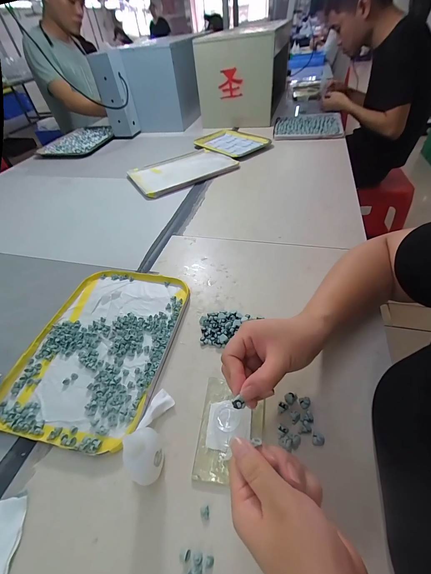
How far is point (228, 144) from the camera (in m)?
0.914
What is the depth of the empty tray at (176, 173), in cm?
79.9
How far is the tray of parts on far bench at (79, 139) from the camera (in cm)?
112.1
